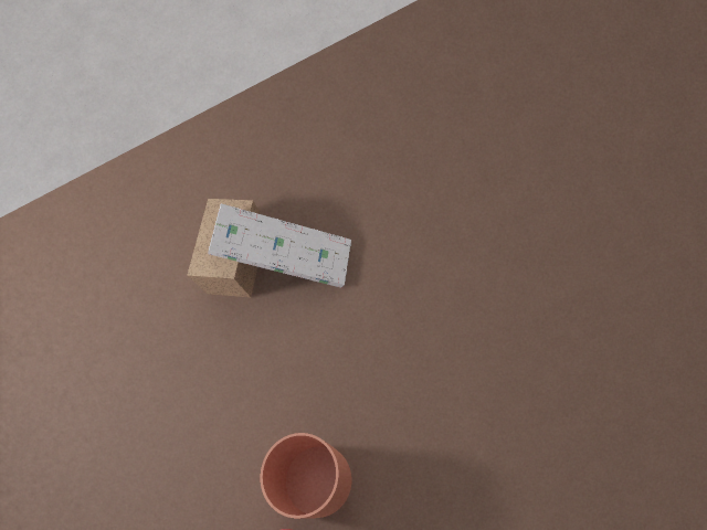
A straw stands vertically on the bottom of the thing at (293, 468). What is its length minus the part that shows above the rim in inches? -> 3 in
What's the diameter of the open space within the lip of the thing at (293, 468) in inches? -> 3 in
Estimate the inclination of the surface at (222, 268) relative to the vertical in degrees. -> 90°
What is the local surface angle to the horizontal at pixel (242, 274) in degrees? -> 90°
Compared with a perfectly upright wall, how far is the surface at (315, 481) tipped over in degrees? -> 90°
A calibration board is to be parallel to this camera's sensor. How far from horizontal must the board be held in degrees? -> 26°
